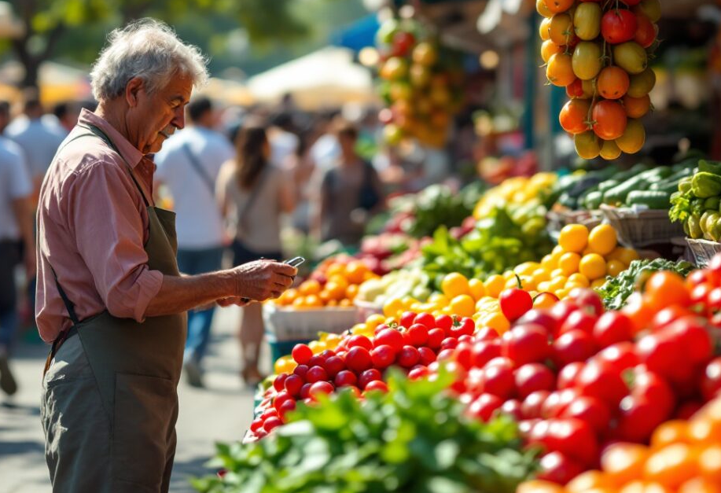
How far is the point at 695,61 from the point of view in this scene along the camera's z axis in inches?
475

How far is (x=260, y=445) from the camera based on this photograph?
273 cm

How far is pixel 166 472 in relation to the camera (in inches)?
146

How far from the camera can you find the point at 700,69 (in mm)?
12072

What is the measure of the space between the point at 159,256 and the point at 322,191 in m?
6.27

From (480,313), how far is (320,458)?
1869 millimetres

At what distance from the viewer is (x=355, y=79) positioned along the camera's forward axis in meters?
24.1

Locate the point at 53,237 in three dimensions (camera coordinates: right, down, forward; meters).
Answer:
(-0.95, -0.03, 3.26)

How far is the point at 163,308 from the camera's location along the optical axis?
10.5 feet

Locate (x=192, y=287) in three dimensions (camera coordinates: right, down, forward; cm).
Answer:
(-52, 13, 325)

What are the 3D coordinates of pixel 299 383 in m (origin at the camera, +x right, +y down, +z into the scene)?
(-0.20, 0.46, 3.54)

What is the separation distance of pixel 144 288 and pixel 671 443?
1606mm

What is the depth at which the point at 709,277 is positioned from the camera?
9.10 ft

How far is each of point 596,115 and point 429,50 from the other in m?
5.16

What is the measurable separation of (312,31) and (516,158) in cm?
1276

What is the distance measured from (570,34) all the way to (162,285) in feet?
5.64

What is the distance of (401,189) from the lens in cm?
1409

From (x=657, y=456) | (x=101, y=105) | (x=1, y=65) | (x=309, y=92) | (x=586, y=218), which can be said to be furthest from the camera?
(x=1, y=65)

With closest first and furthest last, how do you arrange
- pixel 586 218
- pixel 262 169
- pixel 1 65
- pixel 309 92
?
pixel 586 218, pixel 262 169, pixel 309 92, pixel 1 65

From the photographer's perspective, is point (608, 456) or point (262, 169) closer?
point (608, 456)

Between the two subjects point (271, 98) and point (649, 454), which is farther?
point (271, 98)

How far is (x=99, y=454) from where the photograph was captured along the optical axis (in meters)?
3.22

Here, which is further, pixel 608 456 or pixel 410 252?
pixel 410 252
